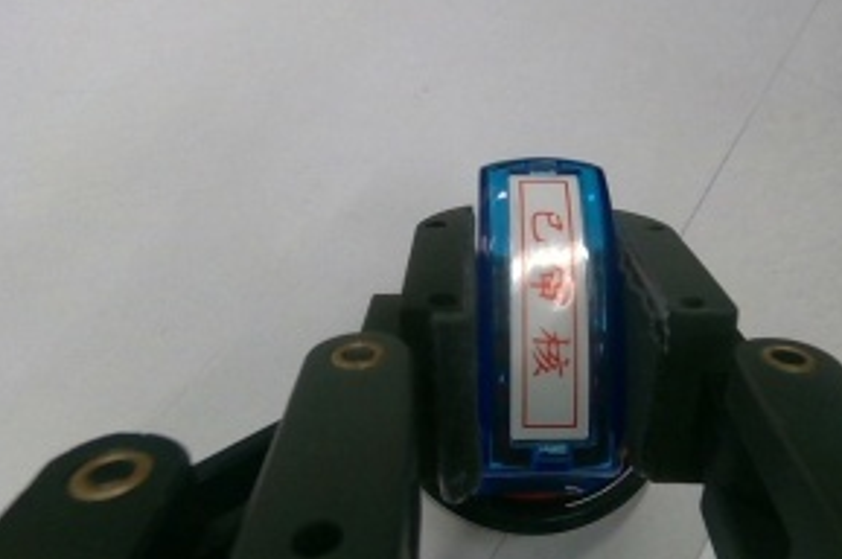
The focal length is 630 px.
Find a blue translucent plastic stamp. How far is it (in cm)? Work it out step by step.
Pixel: (549, 257)
Endpoints: (550, 158), (550, 496)
Size in the image = 496 - 158 = 338 px
Physical size ~ 5.7 cm
Depth = focal length * physical size / size in the image = 630 * 5.7 / 338 = 10.6 cm
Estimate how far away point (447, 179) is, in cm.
17.4
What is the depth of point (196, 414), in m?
0.141
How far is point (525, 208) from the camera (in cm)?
10.3
